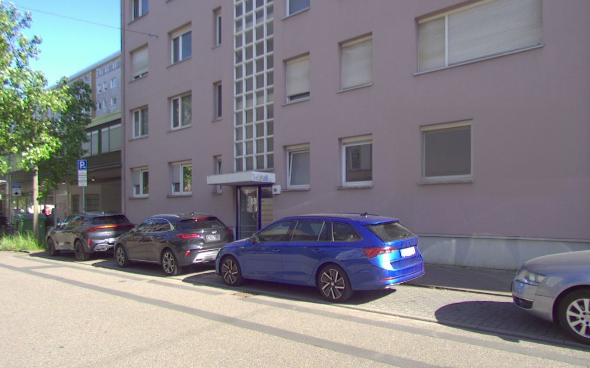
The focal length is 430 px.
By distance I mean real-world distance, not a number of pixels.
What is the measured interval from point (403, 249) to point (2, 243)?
23576 millimetres

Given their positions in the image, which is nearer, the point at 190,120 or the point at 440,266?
the point at 440,266

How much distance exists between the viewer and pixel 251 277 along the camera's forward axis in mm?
8625

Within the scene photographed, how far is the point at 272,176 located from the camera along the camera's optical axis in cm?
1430

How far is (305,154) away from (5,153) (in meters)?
15.0

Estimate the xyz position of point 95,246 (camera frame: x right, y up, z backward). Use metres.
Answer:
(-6.47, -1.98, -14.01)

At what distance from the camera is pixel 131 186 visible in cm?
2108

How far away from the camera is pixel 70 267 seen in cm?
1288

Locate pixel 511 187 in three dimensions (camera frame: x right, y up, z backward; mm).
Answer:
(4754, -84, -9540)

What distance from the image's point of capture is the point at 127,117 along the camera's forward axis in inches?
839

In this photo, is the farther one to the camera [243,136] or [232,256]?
[243,136]

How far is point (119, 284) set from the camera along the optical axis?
31.4 feet

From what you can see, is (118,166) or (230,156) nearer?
(230,156)

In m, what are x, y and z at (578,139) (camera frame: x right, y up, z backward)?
(5.71, 0.86, -8.80)

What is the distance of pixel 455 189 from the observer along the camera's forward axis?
10.3m

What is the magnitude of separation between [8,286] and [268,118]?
890 centimetres

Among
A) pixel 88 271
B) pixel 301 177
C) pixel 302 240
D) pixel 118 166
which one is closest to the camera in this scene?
pixel 302 240

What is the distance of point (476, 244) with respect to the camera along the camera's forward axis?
1003 centimetres

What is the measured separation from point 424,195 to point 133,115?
15711 millimetres

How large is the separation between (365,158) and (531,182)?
20.1 ft

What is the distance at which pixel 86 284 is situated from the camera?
9434 mm

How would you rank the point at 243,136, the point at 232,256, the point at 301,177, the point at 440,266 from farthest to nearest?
1. the point at 243,136
2. the point at 301,177
3. the point at 440,266
4. the point at 232,256

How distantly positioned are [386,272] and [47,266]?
1126cm
